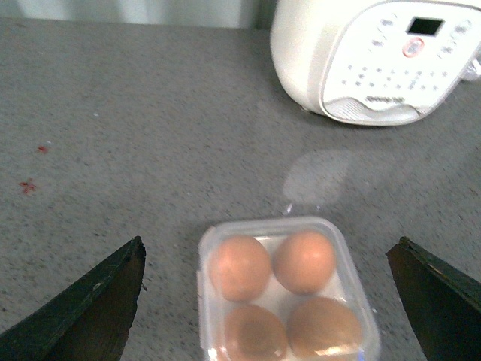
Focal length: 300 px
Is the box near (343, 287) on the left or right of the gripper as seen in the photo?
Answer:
Right
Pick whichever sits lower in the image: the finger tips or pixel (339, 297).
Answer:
Pixel (339, 297)
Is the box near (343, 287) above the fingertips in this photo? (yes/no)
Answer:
No
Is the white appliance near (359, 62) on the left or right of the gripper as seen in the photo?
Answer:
Right
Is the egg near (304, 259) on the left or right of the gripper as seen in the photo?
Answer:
Right
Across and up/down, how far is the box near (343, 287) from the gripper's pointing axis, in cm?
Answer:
5.6 cm to the right, 8.1 cm down
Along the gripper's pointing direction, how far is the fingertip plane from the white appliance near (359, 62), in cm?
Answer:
23.7 cm
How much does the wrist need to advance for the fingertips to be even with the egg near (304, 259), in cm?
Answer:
6.8 cm
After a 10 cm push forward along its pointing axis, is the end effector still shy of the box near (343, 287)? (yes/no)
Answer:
No
